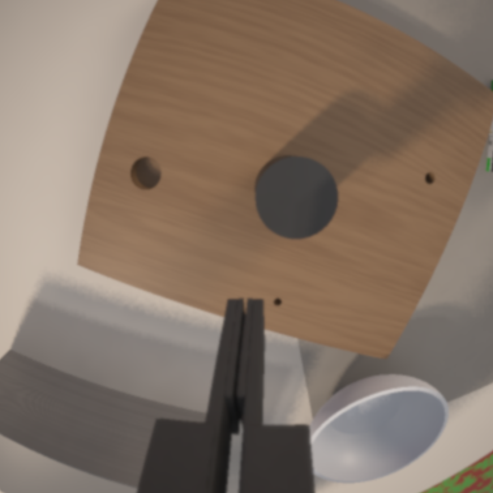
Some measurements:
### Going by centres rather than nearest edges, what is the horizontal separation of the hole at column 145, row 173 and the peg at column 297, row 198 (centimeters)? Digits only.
7.7

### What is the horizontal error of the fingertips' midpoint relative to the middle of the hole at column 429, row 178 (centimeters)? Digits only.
11.5

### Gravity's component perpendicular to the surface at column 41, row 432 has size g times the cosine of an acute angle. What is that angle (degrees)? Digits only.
90

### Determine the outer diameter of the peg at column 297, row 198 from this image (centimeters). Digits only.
3.5

